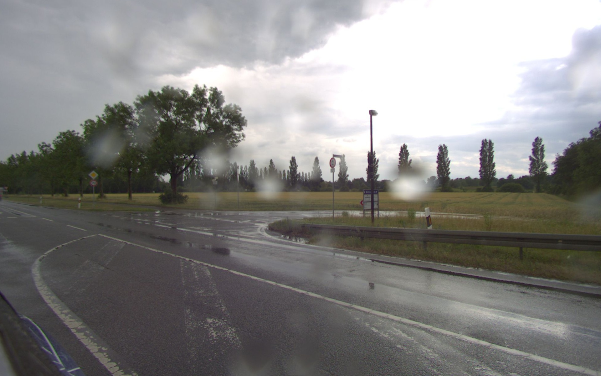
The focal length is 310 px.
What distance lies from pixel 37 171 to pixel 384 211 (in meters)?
93.1

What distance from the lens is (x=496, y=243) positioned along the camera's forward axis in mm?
6804

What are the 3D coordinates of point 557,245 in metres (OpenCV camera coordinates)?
(5.16, 1.13, 6.16)

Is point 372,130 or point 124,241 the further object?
point 372,130

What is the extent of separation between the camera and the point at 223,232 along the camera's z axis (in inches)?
470

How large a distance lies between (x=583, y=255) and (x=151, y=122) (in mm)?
31645

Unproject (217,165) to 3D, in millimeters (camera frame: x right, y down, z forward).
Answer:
(-7889, -2114, 31261)

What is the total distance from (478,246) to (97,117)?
47.6 meters

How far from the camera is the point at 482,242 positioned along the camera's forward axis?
22.9 ft

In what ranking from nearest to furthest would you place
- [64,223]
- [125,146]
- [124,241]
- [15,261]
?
[15,261], [124,241], [64,223], [125,146]

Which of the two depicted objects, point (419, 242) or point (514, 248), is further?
point (419, 242)

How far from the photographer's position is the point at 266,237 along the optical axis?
10.7m

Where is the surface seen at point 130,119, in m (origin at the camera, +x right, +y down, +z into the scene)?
(-16.90, -6.72, 31.97)

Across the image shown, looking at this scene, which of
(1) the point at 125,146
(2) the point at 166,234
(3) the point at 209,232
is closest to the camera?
(2) the point at 166,234

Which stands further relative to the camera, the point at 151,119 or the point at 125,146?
the point at 125,146

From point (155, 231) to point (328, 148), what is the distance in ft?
32.3

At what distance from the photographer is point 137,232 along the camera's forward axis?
38.2 ft

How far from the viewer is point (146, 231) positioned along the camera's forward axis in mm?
12450

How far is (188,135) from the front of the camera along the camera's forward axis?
32.1 m

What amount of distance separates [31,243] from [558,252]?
13884 millimetres

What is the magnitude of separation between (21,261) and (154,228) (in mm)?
6927

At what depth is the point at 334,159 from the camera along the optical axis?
57.9 feet

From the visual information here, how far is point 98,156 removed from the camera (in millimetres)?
43481
